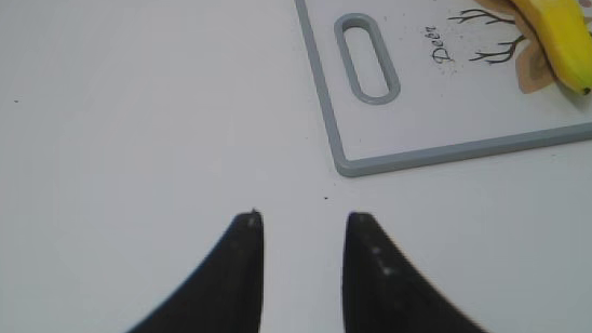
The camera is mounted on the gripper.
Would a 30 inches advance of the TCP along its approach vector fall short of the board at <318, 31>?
no
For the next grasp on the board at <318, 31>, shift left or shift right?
right
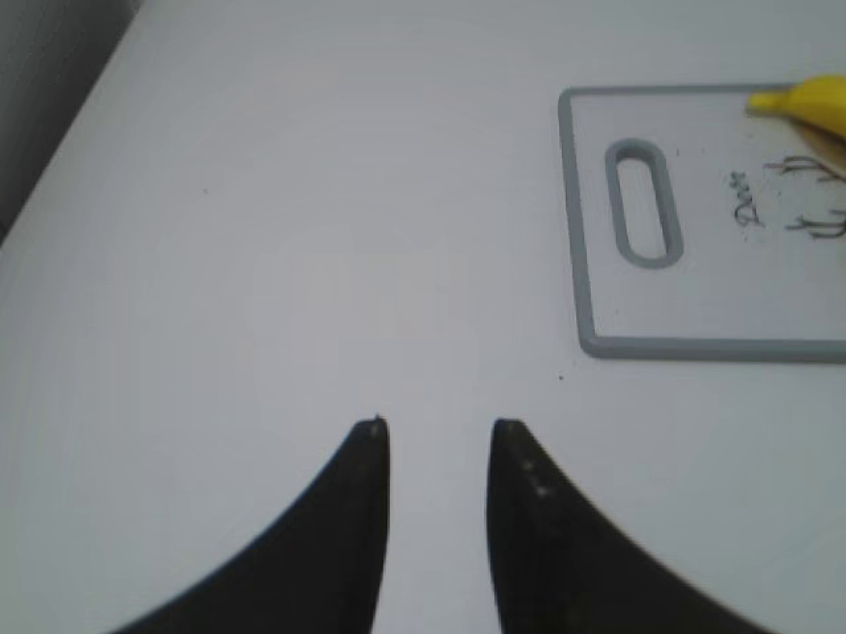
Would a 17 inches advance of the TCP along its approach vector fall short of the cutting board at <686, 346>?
no
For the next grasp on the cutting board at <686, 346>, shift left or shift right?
right
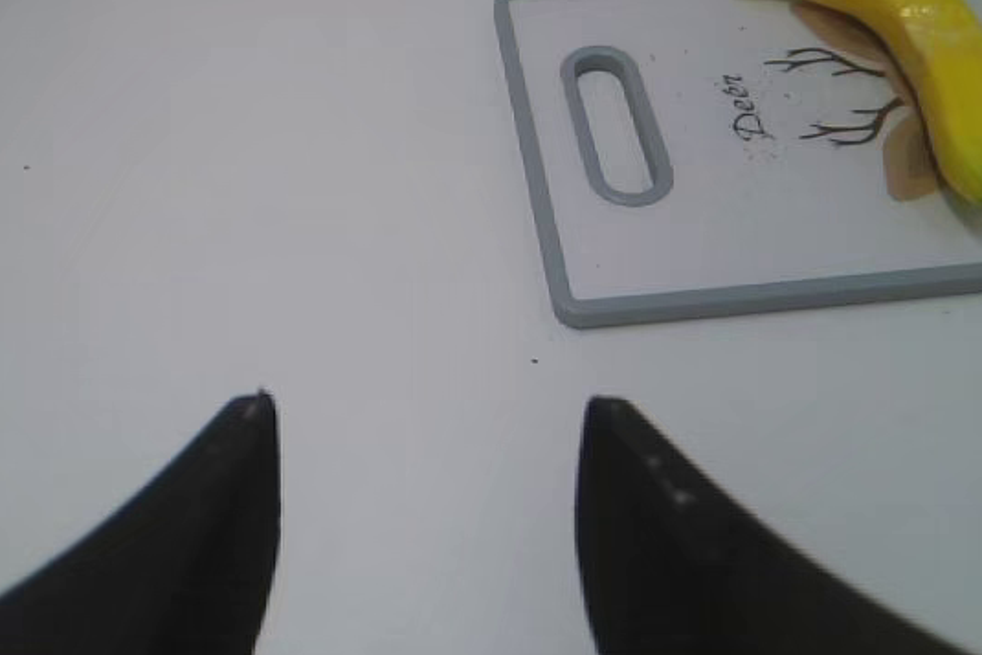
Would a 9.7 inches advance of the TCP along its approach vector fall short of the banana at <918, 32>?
yes
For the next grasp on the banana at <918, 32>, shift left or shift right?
right
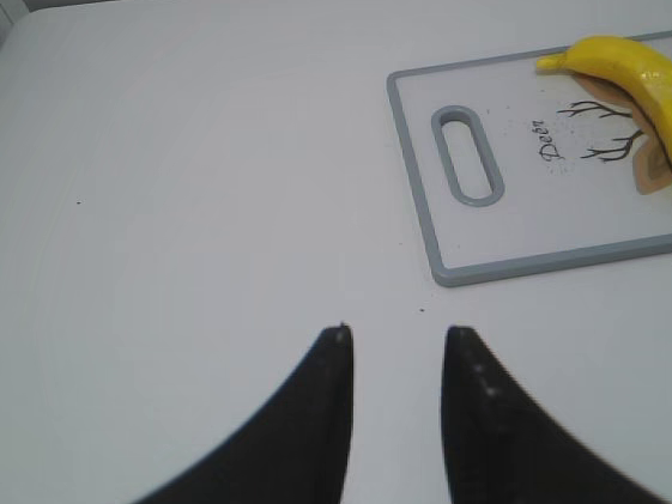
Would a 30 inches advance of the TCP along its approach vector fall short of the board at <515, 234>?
no
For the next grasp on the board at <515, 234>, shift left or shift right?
right
